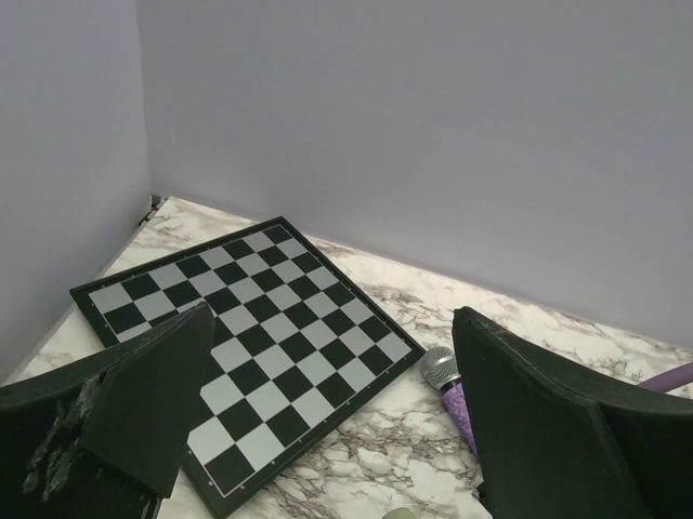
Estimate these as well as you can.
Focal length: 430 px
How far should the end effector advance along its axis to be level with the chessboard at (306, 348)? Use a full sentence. Along where the gripper points, the separation between its tips and the chessboard is 174mm.
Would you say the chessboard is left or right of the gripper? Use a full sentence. Aligning the TCP with the chessboard requires a shift to the left.
